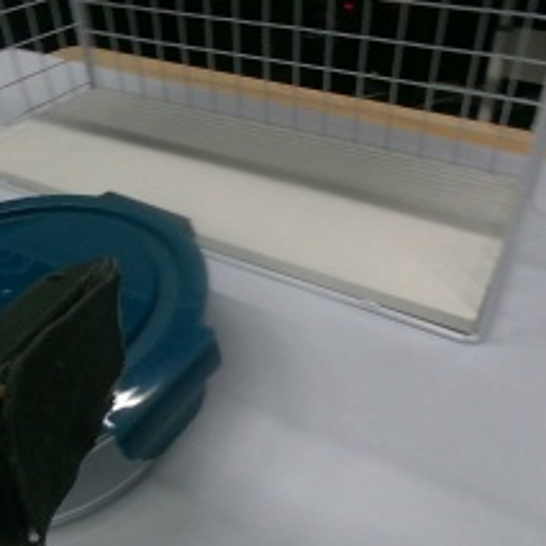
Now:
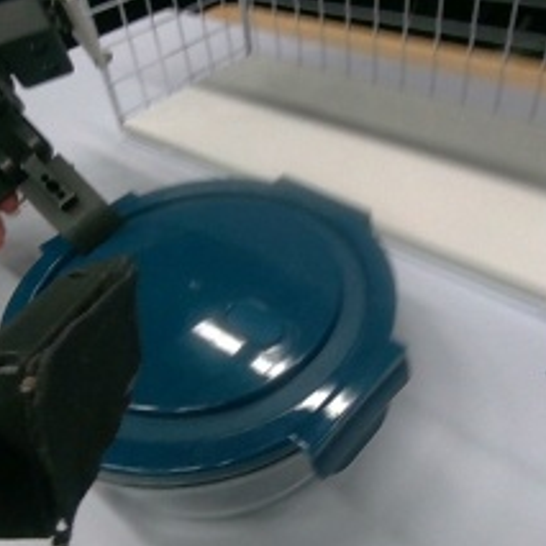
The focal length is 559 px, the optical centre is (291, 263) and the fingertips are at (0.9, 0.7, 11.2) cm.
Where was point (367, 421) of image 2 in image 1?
[179, 404]
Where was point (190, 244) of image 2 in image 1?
[6, 255]
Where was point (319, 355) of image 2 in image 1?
[131, 345]
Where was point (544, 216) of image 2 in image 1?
[362, 223]
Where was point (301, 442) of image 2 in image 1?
[112, 426]
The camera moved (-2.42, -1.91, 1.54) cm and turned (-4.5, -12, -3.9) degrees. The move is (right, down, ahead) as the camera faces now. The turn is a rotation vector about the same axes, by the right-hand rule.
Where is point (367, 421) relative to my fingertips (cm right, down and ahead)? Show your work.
Match in image 1: (179, 404)
Lens distortion: small
With the camera's turn undone = (179, 404) rotated by (4.5, 12, 3.9) degrees = (291, 352)
Disparity in x = 291 - 367 = -76 px
Pixels from centre = 291 - 291 = 0 px
Depth = (focal length · move right - pixels from centre · move ahead) / disparity = (559 · (-2.42) - 0 · 1.54) / (-76) = (-1352.78 - 0) / (-76) = -1352.78 / (-76) = 17.8 cm
Right of the camera = (x - centre x) · depth / focal length = (367 - 291) · 17.8 / 559 = 2.4 cm
Down from the camera = (y - centre y) · depth / focal length = (421 - 263) · 17.8 / 559 = 5.0 cm
Offset = (right, down, depth) - fingertips = (2.4, 5.0, 17.8) - (0.9, 0.7, 11.2) = (1.5, 4.3, 6.6) cm
Would the fingertips close on that exact spot? no
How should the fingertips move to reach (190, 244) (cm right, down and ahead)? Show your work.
Match in image 1: (6, 255)
Lens distortion: small
With the camera's turn undone = (6, 255) rotated by (4.5, 12, 3.9) degrees = (142, 199)
Disparity in x = 142 - 190 = -48 px
Pixels from centre = 142 - 291 = -149 px
Depth = (focal length · move right - pixels from centre · move ahead) / disparity = (559 · (-2.42) - (-149) · 1.54) / (-48) = (-1352.78 - (-229.46)) / (-48) = -1123.32 / (-48) = 23.4 cm
Right of the camera = (x - centre x) · depth / focal length = (190 - 291) · 23.4 / 559 = -4.2 cm
Down from the camera = (y - centre y) · depth / focal length = (244 - 263) · 23.4 / 559 = -0.8 cm
Offset = (right, down, depth) - fingertips = (-4.2, -0.8, 23.4) - (0.9, 0.7, 11.2) = (-5.1, -1.5, 12.2) cm
Would the fingertips close on that exact spot? no
